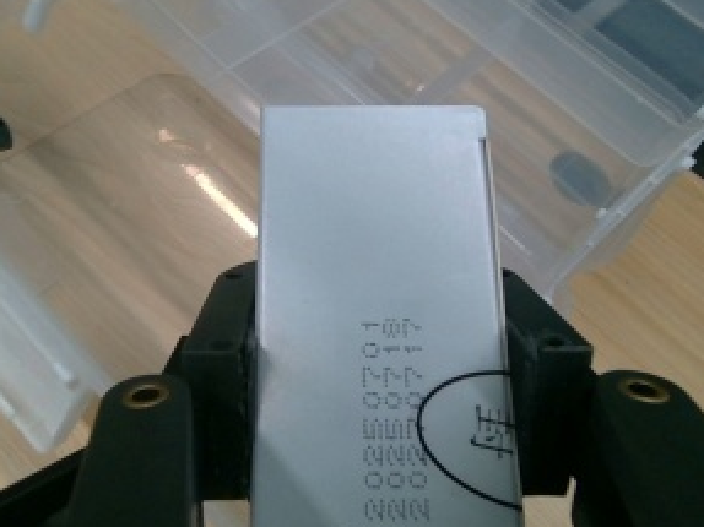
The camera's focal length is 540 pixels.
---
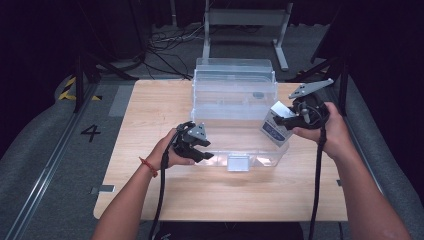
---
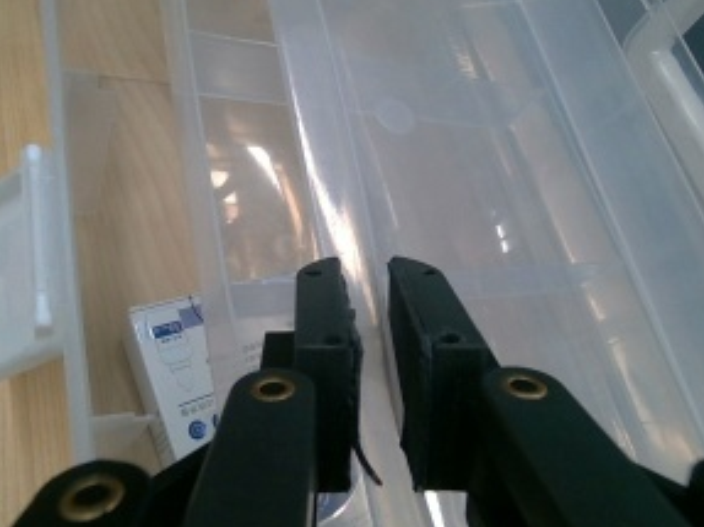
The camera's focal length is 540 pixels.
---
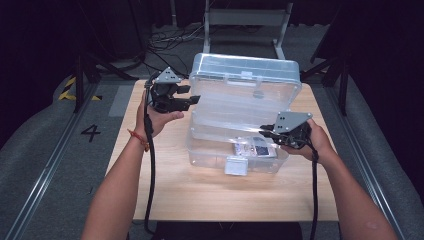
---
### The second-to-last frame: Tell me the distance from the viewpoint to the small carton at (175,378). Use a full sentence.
Judging by eye, the small carton at (175,378) is 213 mm from the camera.

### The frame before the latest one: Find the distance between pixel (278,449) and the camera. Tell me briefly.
The distance from the camera to pixel (278,449) is 62 mm.

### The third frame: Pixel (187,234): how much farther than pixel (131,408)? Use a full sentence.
Behind pixel (131,408), at a greater camera distance, sits pixel (187,234), by 51 mm.

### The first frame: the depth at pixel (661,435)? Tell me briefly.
The z-distance from the camera to pixel (661,435) is 63 mm.

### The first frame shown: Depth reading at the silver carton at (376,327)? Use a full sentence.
Looking through the camera, the silver carton at (376,327) is about 81 mm away.

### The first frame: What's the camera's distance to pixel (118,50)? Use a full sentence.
Relative to the camera, pixel (118,50) sits at a depth of 390 mm.

